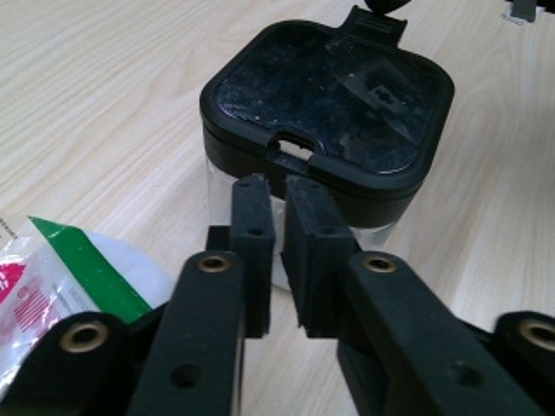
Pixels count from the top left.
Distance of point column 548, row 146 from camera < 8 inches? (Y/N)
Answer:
N
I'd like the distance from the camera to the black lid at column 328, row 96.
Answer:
About 4.9 inches.
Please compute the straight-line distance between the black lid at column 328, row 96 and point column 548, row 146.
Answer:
I get 8.3 inches.
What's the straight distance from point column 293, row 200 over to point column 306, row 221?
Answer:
Around 0.4 inches, point to point.
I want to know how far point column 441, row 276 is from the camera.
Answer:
It's 7.5 inches away.
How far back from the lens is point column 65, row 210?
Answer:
Point column 65, row 210 sits about 7.5 inches away.
